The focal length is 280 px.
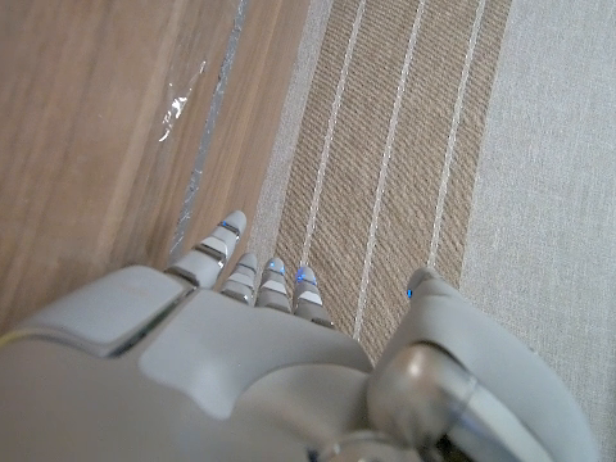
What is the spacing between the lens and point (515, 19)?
0.534 m

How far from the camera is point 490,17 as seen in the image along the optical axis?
0.533 meters

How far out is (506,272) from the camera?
480mm

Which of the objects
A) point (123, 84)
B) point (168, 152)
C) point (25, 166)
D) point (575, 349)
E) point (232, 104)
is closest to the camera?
point (25, 166)

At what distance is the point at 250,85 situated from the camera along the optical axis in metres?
0.317

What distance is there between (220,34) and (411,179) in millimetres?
371

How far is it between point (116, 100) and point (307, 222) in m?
0.361

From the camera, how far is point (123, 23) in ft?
0.405

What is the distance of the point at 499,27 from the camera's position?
0.531 m

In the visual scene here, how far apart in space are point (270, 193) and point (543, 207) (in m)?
0.461

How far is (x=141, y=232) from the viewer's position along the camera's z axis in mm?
174

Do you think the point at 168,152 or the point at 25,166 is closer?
the point at 25,166

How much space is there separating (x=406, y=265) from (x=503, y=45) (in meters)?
0.406

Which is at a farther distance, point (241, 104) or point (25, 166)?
point (241, 104)

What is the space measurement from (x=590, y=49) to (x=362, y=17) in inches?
16.08

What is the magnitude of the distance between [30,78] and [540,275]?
24.58 inches

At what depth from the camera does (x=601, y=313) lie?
0.479 meters

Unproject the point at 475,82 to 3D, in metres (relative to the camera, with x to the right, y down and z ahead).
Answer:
(0.293, -0.240, 0.518)

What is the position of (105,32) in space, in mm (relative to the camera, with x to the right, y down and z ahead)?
(-83, -75, 115)

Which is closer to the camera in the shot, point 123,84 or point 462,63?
point 123,84

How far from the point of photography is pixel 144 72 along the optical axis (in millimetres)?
144

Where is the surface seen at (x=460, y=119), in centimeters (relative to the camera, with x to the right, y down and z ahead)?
(26.2, -17.7, 50.9)

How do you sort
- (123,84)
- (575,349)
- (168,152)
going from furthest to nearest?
1. (575,349)
2. (168,152)
3. (123,84)
